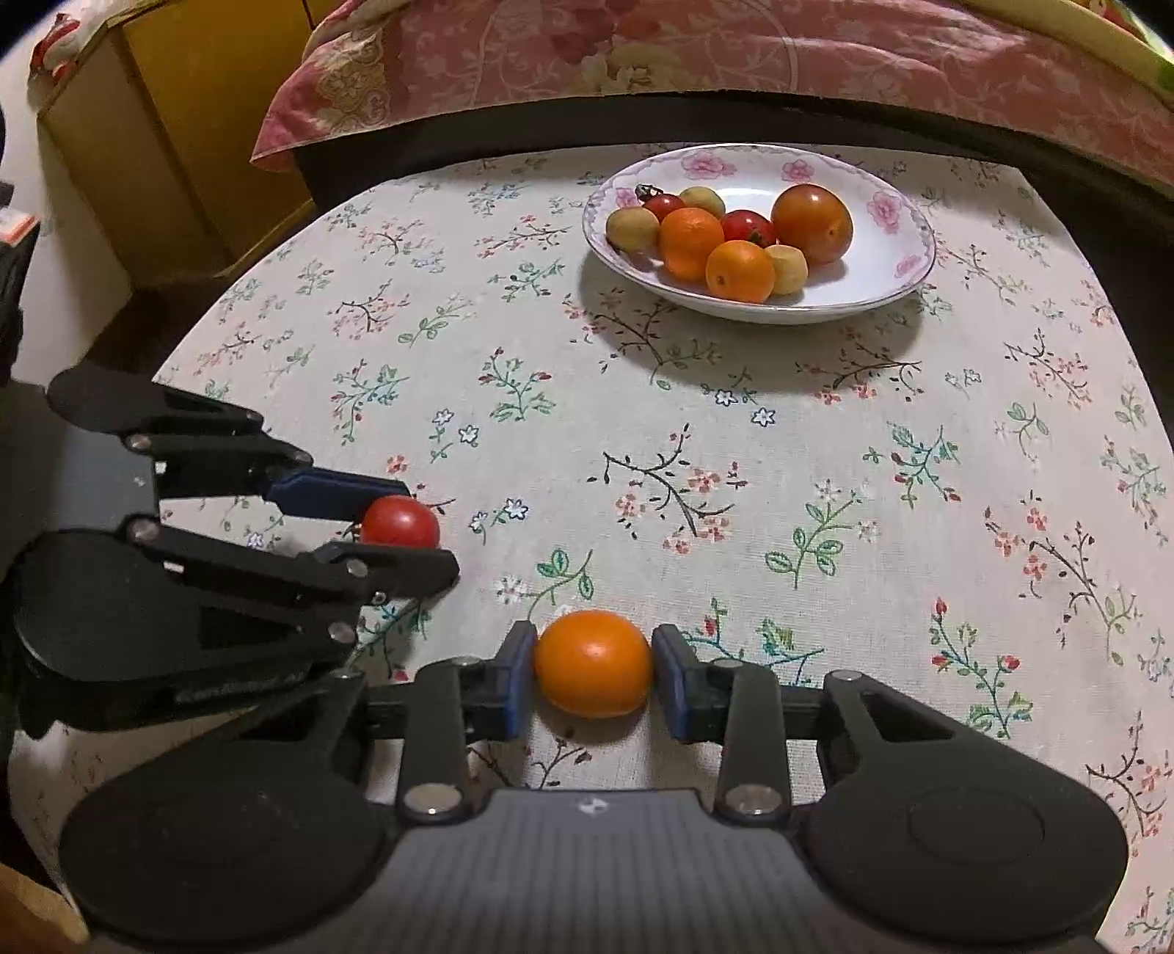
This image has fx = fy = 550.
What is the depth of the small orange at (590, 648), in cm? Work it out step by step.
Actual span ≈ 2.8 cm
Edge pixels: (587, 610), (598, 719)
Span in the image = √((598 - 587)² + (719 - 610)²) = 110 px
Distance from the camera = focal length · actual span / span in the image = 550 · 2.8 / 110 = 14.0 cm
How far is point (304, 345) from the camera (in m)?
0.287
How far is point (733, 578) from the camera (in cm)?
17.7
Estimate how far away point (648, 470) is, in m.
0.205
